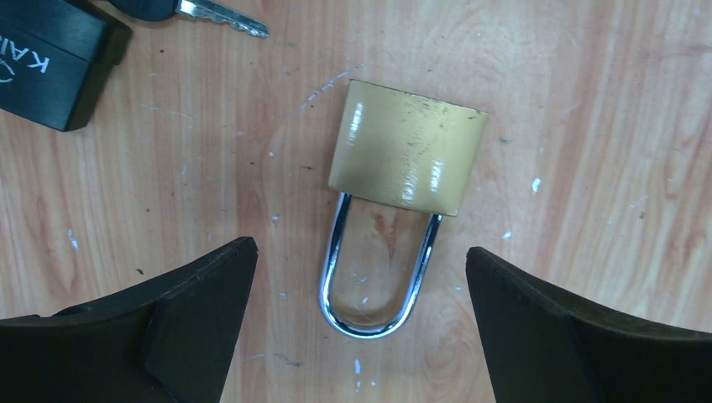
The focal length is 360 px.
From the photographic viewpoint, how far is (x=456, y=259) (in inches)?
6.81

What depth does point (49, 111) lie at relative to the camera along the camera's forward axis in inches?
5.38

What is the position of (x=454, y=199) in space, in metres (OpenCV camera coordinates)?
(0.039, -0.002, 0.152)

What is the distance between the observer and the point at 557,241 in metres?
0.170

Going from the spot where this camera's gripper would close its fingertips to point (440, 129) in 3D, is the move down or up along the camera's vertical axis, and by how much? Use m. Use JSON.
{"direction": "up", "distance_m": 0.048}

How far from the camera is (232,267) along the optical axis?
125 millimetres

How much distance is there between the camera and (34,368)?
0.054m

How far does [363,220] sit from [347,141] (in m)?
0.040

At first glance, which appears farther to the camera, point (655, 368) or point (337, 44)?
point (337, 44)

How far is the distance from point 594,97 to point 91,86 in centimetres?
20.8

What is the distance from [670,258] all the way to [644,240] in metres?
0.017

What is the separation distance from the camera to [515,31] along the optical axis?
149 mm

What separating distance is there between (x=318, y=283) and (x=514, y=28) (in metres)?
0.142

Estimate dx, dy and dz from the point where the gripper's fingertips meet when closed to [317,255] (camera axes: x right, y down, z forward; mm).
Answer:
(-21, 5, 24)

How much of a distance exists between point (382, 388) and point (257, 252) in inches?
3.95

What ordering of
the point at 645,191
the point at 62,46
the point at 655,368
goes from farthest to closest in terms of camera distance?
the point at 645,191 → the point at 62,46 → the point at 655,368

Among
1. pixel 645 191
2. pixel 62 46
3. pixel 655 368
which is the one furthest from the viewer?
pixel 645 191

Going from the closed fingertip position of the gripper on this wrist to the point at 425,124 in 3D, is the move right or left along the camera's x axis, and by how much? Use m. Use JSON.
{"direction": "right", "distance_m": 0.025}

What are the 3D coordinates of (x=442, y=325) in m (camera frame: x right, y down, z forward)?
(0.040, 0.060, 0.181)

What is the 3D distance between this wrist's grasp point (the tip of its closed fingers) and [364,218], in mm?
23

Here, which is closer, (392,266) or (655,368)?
(655,368)

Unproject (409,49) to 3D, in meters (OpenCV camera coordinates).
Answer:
(0.020, -0.065, 0.151)

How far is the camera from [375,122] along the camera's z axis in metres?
0.144

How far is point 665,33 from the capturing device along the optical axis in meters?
0.148

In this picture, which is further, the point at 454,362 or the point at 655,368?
the point at 454,362

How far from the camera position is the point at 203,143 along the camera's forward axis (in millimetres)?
160

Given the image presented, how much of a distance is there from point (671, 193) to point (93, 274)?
27.7 cm
